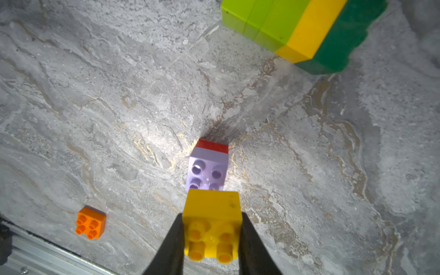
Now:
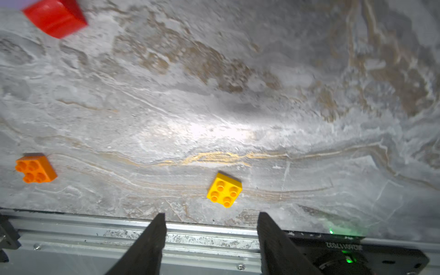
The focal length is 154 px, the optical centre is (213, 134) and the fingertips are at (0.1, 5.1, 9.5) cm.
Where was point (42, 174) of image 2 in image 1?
[96, 232]
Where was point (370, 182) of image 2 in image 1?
out of view
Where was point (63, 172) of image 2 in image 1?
[111, 233]
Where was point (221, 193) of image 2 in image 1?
out of view
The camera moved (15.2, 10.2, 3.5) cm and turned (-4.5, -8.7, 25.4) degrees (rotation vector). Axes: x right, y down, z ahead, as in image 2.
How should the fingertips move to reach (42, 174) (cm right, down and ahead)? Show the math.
Same point in image 1: (96, 232)
Lens distortion: small
Without the rotation = (96, 232) rotated by (4.5, 8.7, -25.4) degrees = (176, 240)
Shift in x = 176 − 42 = 134 px
Pixels from centre = 176 − 213 = -37 px
Depth = (focal length × move right − pixels from centre × move ahead) / shift = (154 × 15.2 − (-37) × 3.5) / 134 = (2340.8 − (-129.5)) / 134 = 2470.3 / 134 = 18.4 cm
Right of the camera ≈ -20.5 cm
Down from the camera ≈ 4.6 cm
Offset = (right, down, depth) − fingertips = (-20.5, 4.6, 18.4) − (0.1, 5.1, 9.5) = (-20.6, -0.5, 8.9) cm
Between the fingers? no
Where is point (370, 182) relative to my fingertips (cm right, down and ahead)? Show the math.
Same point in image 1: out of view, so can't triangulate
Depth ≈ 16.9 cm
Right of the camera ≈ 17.4 cm
Down from the camera ≈ 4.9 cm
Offset = (right, down, depth) − fingertips = (17.4, 4.9, 16.9) − (0.1, 5.1, 9.5) = (17.3, -0.2, 7.4) cm
Between the fingers? no
